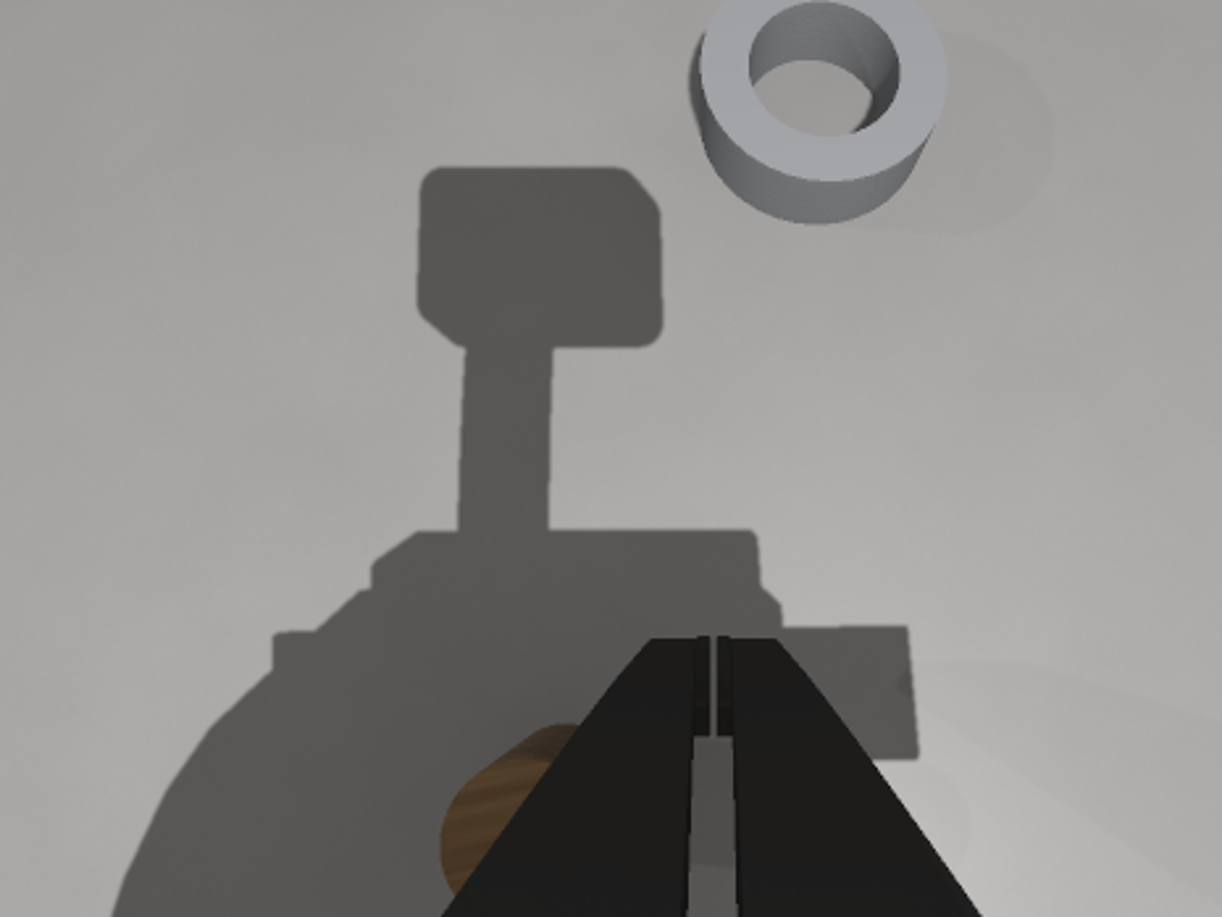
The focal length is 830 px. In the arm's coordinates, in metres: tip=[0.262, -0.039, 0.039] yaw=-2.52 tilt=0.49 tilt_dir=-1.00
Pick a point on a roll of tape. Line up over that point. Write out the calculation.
Roll of tape: at (837, 35)
Spot straight below the gripper: (709, 645)
Gap right in the picture ≈ 0.027 m
Gap up in the picture ≈ 0.133 m
Picture right, in the arm's axes = (cos(yaw), sin(yaw)) = (cos(-2.52), sin(-2.52)) = (-0.813, -0.582)
Picture up, in the arm's axes = (-sin(yaw), cos(yaw)) = (0.582, -0.813)
Move = gap right × picture right + gap up × picture up = 0.027 × (-0.813, -0.582) + 0.133 × (0.582, -0.813) = (0.055, -0.124) m
New position = tip + move = (0.262, -0.039) + (0.055, -0.124) = (0.317, -0.163) m
Distance to move = √(0.055² + (-0.124)²) = 0.136 m
Lined up to begin with (within 0.02 m)? 0.136 ≥ 0.02, so no
